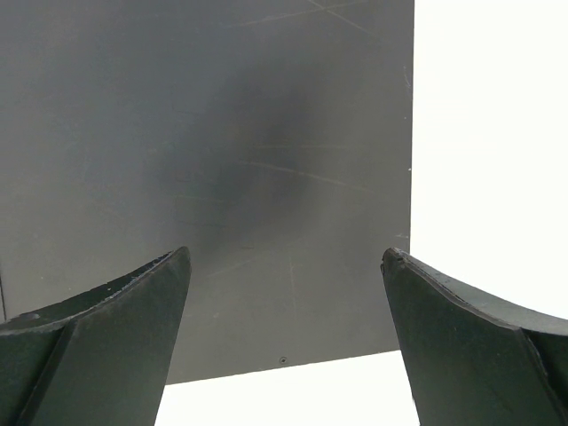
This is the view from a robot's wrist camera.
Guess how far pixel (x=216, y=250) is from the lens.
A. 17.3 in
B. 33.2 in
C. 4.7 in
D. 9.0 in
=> D
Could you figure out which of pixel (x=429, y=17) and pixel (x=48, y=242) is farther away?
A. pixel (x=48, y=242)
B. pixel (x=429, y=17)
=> B
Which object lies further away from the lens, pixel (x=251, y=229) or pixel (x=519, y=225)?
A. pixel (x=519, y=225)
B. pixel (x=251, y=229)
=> A
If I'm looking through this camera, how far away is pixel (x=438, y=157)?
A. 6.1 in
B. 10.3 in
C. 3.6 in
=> B
